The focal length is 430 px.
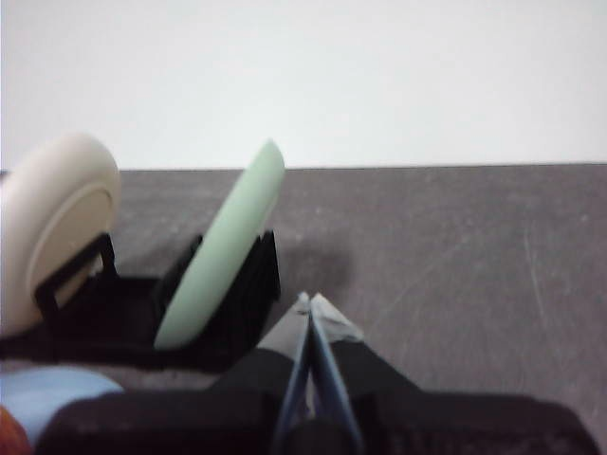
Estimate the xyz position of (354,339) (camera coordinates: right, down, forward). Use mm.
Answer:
(10, 27, 102)

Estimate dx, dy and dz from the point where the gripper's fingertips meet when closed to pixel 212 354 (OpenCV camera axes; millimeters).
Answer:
(-80, 79, 216)

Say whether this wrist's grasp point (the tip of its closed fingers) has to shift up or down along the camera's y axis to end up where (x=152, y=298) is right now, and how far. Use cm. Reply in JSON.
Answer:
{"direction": "down", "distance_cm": 3.3}

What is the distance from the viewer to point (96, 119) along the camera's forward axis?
32.32 inches

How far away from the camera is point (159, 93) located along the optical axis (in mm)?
783

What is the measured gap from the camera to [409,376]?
13.58 inches

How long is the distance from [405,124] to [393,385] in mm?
717

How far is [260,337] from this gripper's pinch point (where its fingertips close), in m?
0.278

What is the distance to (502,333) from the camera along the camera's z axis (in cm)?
38.3

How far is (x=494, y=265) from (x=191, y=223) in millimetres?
408

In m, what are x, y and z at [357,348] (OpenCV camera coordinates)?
(0.010, 0.028, 0.097)

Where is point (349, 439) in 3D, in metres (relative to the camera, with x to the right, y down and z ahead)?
(0.007, 0.038, 0.077)

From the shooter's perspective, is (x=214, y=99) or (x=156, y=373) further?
(x=214, y=99)

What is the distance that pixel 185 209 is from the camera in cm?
66.3

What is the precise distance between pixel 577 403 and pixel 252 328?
25.4 centimetres

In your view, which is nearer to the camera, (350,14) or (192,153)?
(350,14)

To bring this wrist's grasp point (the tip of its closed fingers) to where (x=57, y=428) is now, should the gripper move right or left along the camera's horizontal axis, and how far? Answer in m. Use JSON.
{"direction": "left", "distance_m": 0.031}

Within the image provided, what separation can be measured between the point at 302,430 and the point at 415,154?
2.398ft

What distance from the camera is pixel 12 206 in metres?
0.297

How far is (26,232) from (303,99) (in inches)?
21.12

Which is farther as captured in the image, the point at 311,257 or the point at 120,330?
the point at 311,257

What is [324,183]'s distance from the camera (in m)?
0.728

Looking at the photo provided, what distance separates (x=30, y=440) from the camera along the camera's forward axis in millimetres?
305

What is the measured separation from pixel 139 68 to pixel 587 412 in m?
0.800

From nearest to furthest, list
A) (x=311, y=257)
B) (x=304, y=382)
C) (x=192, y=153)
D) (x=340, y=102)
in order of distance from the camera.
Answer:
(x=304, y=382) < (x=311, y=257) < (x=340, y=102) < (x=192, y=153)

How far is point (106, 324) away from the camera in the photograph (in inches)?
16.53

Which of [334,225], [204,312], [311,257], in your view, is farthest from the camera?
[334,225]
